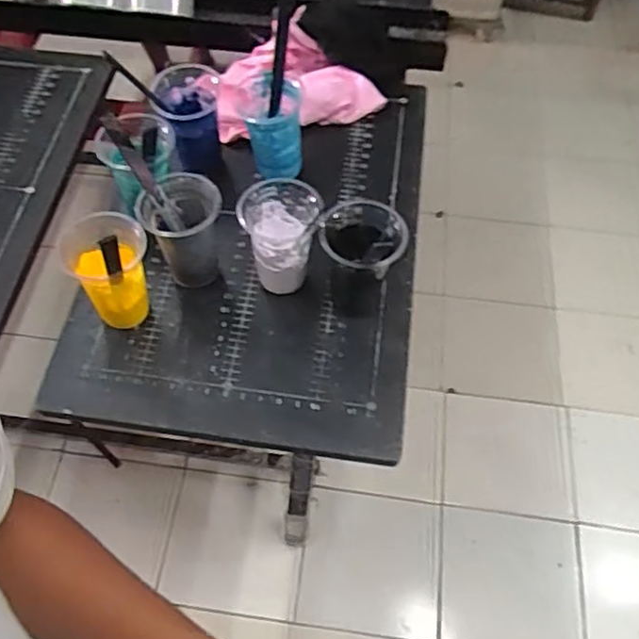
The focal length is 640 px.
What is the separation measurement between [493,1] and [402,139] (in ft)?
5.047

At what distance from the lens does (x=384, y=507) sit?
1427 mm

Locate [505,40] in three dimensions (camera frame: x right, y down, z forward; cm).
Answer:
(61.0, -91.4, 222.4)

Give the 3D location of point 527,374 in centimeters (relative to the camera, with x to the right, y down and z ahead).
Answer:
(51.7, 14.0, 163.4)

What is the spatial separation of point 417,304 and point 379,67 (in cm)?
86.6

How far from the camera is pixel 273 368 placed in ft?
2.335

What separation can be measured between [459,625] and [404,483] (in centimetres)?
31.2

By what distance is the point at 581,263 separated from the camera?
70.30 inches

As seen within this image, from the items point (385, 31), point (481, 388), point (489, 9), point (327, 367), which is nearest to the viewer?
point (327, 367)

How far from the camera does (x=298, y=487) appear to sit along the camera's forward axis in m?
1.160

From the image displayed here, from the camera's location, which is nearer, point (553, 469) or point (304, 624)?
point (304, 624)

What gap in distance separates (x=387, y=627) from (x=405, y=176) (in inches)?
36.61

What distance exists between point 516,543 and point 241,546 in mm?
598

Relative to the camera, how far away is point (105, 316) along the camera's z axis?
28.08 inches

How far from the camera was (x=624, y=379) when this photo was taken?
161.9 cm

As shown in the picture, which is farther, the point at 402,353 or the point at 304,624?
the point at 304,624

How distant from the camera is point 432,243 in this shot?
180.7cm

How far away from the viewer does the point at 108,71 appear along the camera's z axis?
38.41 inches

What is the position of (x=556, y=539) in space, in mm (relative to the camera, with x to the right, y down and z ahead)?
(518, 483, 1412)

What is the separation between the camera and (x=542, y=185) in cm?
192.5

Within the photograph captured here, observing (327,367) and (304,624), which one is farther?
(304,624)

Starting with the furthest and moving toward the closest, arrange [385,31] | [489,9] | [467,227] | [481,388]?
[489,9]
[467,227]
[481,388]
[385,31]

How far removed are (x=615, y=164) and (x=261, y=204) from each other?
5.077ft
